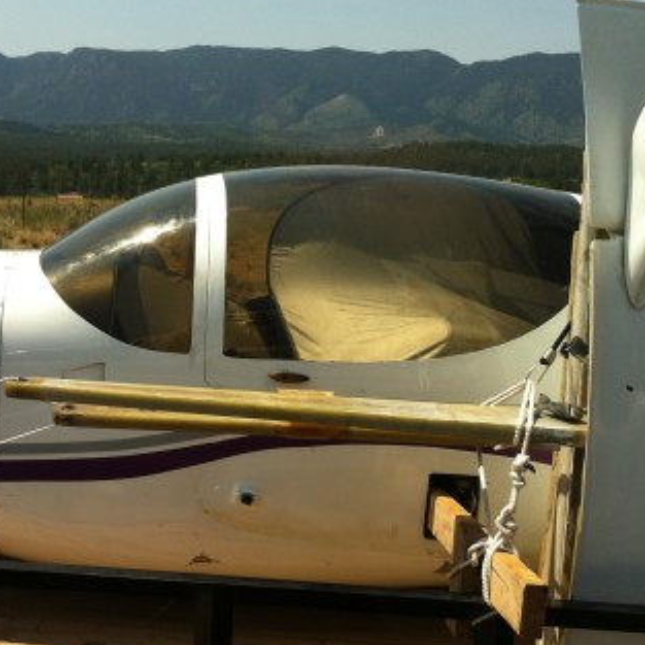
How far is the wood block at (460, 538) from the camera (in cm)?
353.5
